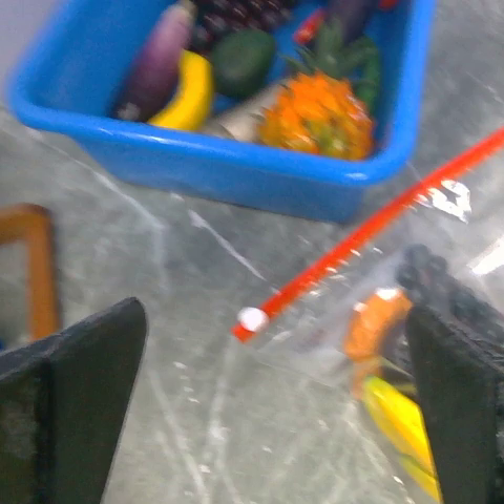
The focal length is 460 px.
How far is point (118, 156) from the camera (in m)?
0.38
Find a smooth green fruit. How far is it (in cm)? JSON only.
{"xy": [243, 55], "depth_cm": 44.3}
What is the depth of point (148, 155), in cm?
36.3
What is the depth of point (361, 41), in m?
0.45
